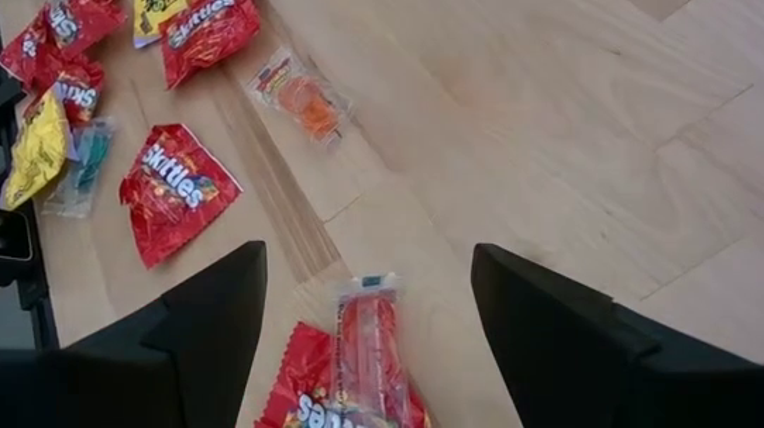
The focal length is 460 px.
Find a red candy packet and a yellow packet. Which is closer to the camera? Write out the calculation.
Red candy packet: at (181, 189), depth ≈ 27.4 cm
Yellow packet: at (40, 151), depth ≈ 31.7 cm
Depths: 27.4 < 31.7
Closer to the camera: red candy packet
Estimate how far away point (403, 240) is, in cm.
22.1
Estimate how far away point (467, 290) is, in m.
0.202
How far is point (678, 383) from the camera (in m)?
0.051
